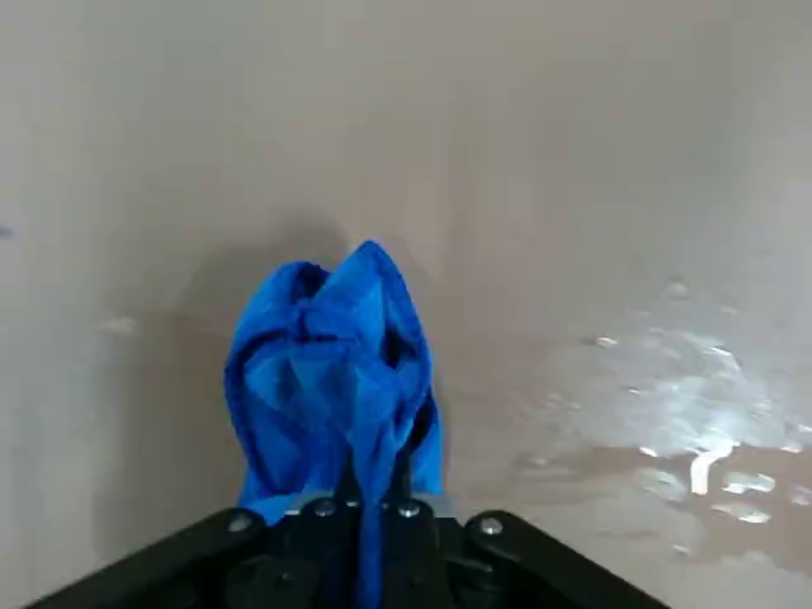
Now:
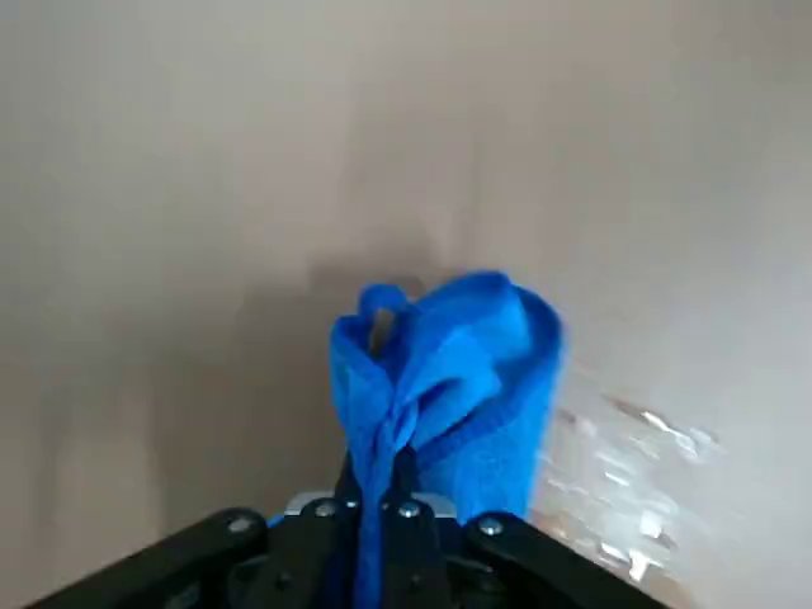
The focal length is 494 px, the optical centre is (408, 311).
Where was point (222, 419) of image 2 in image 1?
hidden
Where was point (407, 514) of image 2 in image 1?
on the gripper
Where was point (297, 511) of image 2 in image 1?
on the gripper
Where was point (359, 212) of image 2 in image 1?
[530, 179]
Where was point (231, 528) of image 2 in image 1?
on the gripper
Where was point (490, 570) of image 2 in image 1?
on the gripper
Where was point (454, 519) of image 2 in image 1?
on the gripper
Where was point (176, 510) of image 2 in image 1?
hidden
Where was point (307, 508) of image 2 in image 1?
on the gripper
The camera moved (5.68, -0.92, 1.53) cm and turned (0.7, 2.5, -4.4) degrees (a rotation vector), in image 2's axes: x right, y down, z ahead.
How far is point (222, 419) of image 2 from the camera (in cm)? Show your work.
Same point in image 1: hidden, so can't triangulate
Depth ≈ 16.6 cm
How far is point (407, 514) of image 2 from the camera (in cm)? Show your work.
Same point in image 1: it moves with the camera, so can't triangulate
Depth ≈ 10.6 cm
